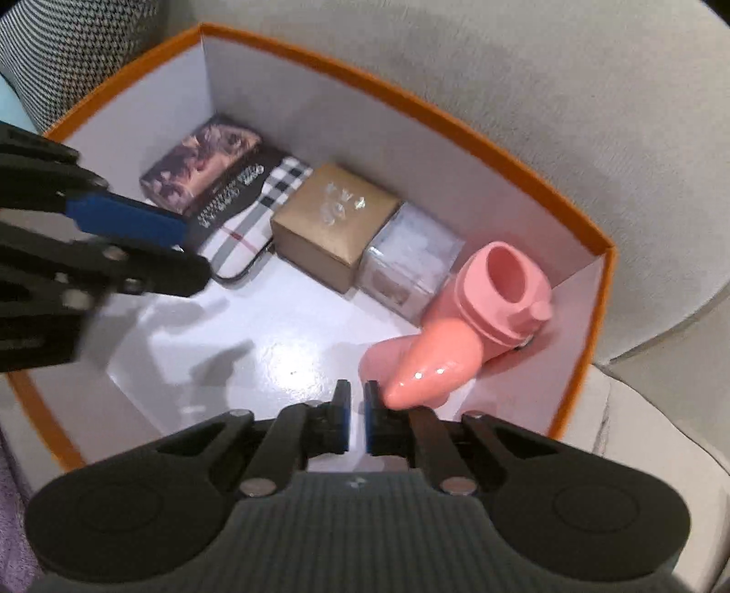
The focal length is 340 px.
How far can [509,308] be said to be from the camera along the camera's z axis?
15.0 cm

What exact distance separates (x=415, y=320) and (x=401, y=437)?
4.74 inches

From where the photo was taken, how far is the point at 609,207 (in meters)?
0.141

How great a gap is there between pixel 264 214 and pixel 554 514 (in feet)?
0.690

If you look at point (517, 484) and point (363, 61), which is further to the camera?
point (363, 61)

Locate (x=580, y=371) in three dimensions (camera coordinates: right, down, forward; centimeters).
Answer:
(8.1, 2.3, 11.1)

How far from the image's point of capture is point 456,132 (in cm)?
14.2

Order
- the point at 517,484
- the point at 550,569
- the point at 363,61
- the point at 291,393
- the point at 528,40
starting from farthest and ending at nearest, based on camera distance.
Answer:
the point at 291,393, the point at 363,61, the point at 528,40, the point at 517,484, the point at 550,569

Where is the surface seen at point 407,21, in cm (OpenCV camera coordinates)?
(1.8, -14.5, 12.2)

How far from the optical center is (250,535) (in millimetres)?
43

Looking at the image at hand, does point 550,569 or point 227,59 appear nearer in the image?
point 550,569

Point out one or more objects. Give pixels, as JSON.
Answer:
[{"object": "pink pump bottle", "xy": [421, 360]}]

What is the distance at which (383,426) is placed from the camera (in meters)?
0.095

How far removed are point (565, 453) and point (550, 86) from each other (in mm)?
154

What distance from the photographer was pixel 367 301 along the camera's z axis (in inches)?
8.31

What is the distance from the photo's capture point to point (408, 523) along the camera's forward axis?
0.155ft

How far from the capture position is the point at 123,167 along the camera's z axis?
0.182 meters

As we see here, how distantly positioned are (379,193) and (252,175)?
3.61 inches
